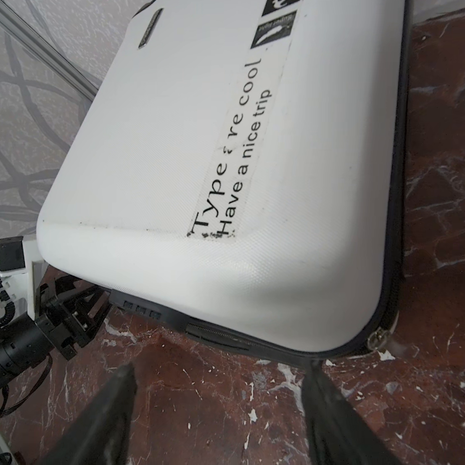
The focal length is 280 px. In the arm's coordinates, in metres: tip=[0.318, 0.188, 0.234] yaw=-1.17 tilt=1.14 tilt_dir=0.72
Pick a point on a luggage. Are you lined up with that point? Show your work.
Luggage: pixel (191, 157)
Going straight down, the gripper lands at: (356, 398)
Error right in the image ≈ -0.021 m
Error up in the image ≈ 0.113 m
Image right, in the arm's axes = (cos(yaw), sin(yaw)) = (cos(-1.17), sin(-1.17)) = (0.390, -0.921)
Image up, in the arm's axes = (-sin(yaw), cos(yaw)) = (0.921, 0.390)
Move = error right × image right + error up × image up = -0.021 × (0.390, -0.921) + 0.113 × (0.921, 0.390) = (0.096, 0.063) m
Goal = tip + move = (0.318, 0.188) + (0.096, 0.063) = (0.414, 0.251) m
Distance to move = √(0.096² + 0.063²) = 0.115 m
Lined up (within 0.02 m)? 0.115 ≥ 0.02, so no
